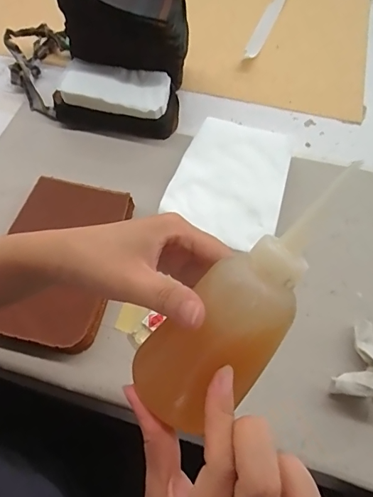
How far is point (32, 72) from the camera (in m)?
0.633
